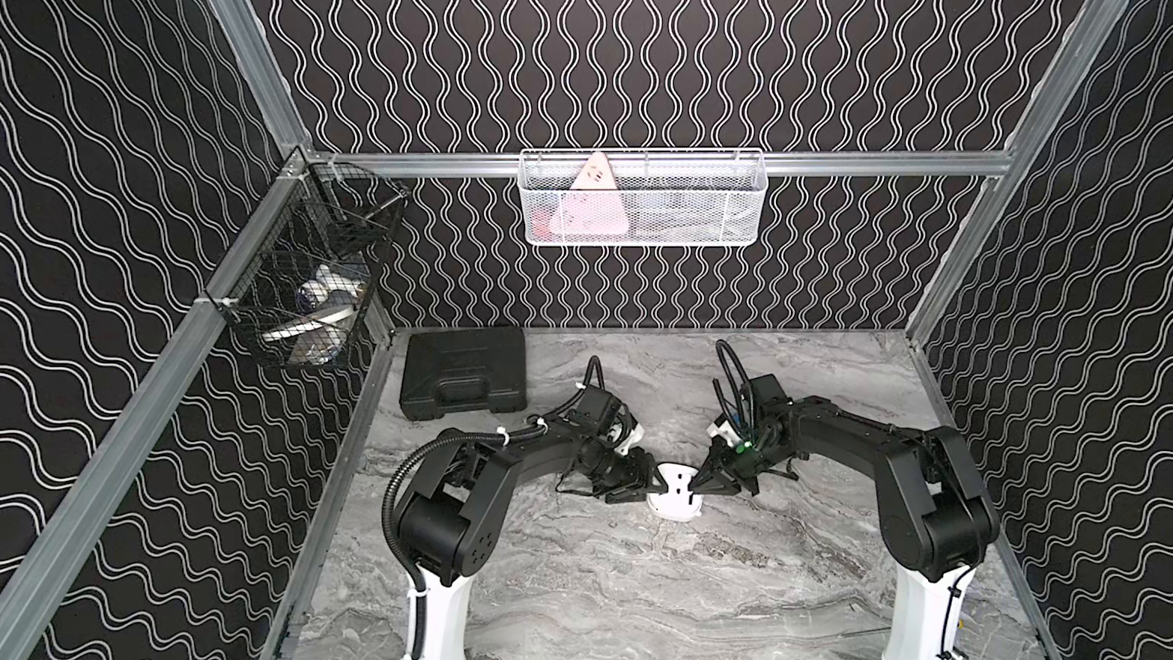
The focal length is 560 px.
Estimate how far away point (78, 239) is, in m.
0.556
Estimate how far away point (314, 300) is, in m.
0.859
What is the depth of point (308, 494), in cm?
98.3
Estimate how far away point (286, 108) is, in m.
0.875
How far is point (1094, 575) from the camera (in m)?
0.779
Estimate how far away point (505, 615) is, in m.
0.856
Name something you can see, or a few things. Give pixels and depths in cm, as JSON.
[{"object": "white square alarm clock", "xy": [679, 502], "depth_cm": 93.9}, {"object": "silver items in black basket", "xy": [324, 303], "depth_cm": 87.1}, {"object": "black plastic tool case", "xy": [461, 368], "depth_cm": 109.4}, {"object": "pink triangular card", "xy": [593, 204], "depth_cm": 88.1}]
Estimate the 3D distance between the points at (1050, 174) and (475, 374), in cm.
102.9
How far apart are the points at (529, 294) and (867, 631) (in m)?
0.884
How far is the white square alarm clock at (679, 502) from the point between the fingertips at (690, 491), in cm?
2.8
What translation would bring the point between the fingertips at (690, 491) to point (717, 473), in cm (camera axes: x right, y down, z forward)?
3.1, -4.5, -8.7
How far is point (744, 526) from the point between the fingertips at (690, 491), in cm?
10.7
